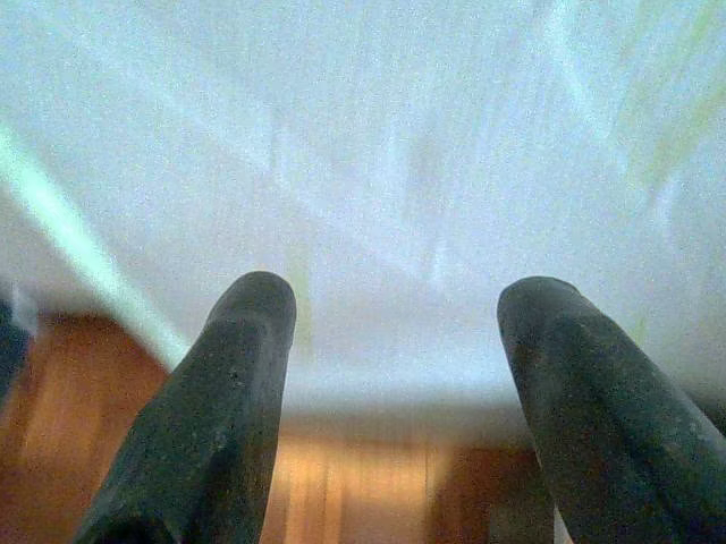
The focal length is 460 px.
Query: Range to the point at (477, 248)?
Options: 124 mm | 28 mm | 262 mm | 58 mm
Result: 262 mm
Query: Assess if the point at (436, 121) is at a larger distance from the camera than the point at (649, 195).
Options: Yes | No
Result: No
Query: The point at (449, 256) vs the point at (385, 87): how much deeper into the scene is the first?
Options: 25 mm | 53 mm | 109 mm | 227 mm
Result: 109 mm
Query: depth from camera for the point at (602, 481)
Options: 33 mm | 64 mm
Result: 64 mm
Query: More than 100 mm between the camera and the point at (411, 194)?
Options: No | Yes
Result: Yes
